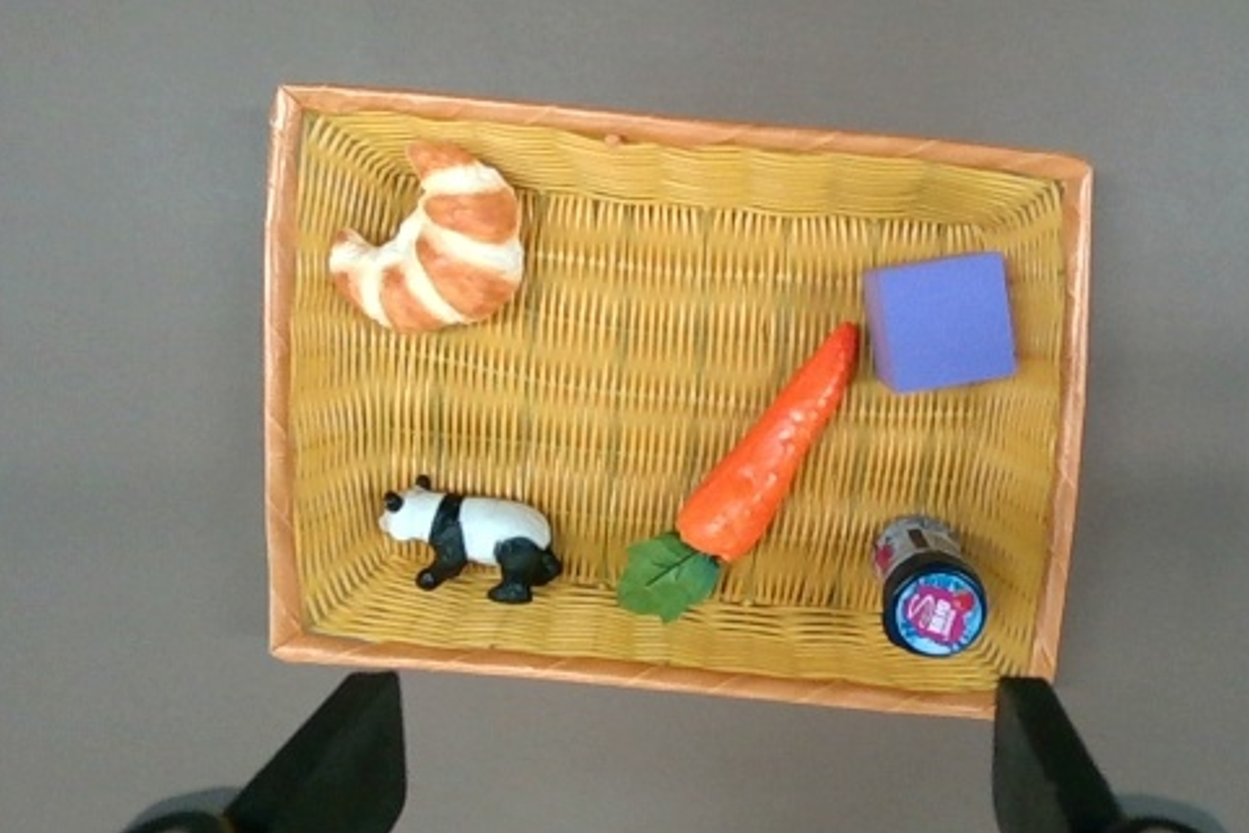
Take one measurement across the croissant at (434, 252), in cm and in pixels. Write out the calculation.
Real size ≈ 9.6 cm
Endpoints: (379, 322), (497, 174)
Apparent size = √((497 - 379)² + (322 - 174)²) = 189 px
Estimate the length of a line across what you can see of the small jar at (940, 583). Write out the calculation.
Real size ≈ 4.4 cm
Endpoints: (884, 593), (976, 578)
Apparent size = √((976 - 884)² + (593 - 578)²) = 93 px
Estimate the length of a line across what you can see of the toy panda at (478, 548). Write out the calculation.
Real size ≈ 9.8 cm
Endpoints: (380, 520), (560, 572)
Apparent size = √((560 - 380)² + (572 - 520)²) = 187 px
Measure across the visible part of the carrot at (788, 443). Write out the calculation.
Real size ≈ 12.4 cm
Endpoints: (697, 549), (854, 368)
Apparent size = √((854 - 697)² + (549 - 368)²) = 240 px
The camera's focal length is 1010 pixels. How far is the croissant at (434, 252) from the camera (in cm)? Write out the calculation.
Depth = focal length · real size / apparent size = 1010 · 9.6 / 189 = 51.3 cm
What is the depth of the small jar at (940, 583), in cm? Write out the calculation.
Depth = focal length · real size / apparent size = 1010 · 4.4 / 93 = 47.8 cm
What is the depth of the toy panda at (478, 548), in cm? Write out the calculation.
Depth = focal length · real size / apparent size = 1010 · 9.8 / 187 = 52.9 cm
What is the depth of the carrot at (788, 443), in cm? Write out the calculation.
Depth = focal length · real size / apparent size = 1010 · 12.4 / 240 = 52.2 cm
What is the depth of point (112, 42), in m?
0.533
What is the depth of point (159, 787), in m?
0.573
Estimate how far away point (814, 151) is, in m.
0.480
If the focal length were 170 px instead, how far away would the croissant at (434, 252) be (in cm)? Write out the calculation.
Depth = focal length · real size / apparent size = 170 · 9.6 / 189 = 8.6 cm
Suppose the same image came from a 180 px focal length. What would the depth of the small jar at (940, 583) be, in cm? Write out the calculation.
Depth = focal length · real size / apparent size = 180 · 4.4 / 93 = 8.5 cm
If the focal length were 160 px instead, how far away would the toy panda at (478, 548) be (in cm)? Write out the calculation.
Depth = focal length · real size / apparent size = 160 · 9.8 / 187 = 8.4 cm
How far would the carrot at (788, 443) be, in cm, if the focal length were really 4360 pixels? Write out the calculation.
Depth = focal length · real size / apparent size = 4360 · 12.4 / 240 = 225.3 cm
